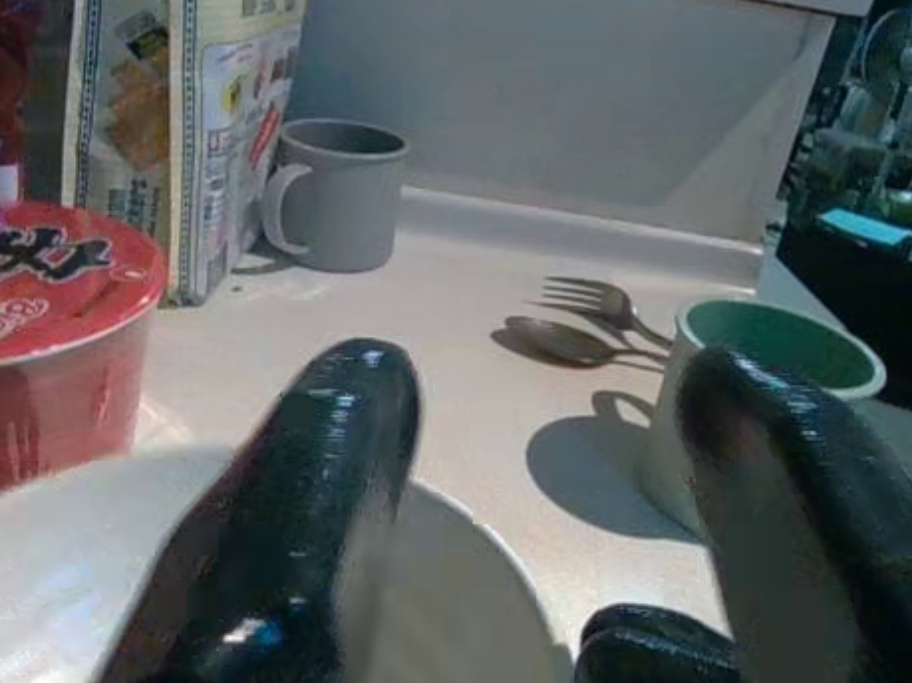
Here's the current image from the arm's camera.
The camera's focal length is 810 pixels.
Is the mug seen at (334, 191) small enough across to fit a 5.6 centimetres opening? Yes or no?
no

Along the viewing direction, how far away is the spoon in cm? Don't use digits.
forty-eight centimetres

